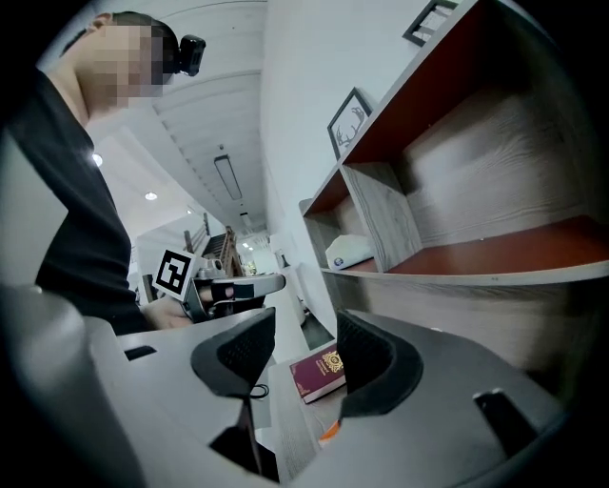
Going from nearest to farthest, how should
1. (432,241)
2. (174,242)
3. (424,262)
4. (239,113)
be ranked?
(424,262), (432,241), (239,113), (174,242)

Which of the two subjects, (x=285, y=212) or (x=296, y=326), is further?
(x=285, y=212)

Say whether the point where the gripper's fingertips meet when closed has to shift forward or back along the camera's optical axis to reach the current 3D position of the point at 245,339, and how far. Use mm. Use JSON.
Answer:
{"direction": "back", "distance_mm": 42}

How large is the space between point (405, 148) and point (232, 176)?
90.24 inches

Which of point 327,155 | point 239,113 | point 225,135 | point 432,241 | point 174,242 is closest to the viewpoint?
point 432,241

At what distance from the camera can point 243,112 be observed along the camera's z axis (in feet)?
4.267

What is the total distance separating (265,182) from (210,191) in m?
1.285

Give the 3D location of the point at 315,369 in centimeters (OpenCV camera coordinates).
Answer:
(3.4, 40.4, 36.9)

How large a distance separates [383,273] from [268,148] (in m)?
1.662

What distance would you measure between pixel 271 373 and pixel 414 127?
0.806m

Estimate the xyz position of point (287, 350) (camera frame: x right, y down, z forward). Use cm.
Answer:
(-13.0, 84.0, 96.0)

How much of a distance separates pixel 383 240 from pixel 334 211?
1.158 feet

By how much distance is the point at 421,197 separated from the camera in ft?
0.758

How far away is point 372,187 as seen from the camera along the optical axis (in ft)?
0.800

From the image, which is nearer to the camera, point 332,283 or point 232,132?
point 332,283

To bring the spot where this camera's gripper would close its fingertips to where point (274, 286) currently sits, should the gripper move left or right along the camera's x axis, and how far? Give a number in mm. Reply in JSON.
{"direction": "left", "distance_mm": 37}

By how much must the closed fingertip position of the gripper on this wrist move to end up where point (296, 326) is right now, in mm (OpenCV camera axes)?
(-57, 601, 914)

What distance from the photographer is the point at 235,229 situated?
4.711m

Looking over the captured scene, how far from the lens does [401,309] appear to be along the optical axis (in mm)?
350

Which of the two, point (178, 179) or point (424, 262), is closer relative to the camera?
point (424, 262)

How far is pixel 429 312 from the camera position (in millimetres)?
258

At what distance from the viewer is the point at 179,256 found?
15.9 cm

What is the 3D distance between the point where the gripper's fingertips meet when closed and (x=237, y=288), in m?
0.115

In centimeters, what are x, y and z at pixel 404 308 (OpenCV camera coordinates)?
(28.1, 18.6, 33.6)

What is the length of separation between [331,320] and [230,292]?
104.4 cm

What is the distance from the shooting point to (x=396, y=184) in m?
0.263

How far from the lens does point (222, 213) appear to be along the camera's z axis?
3530mm
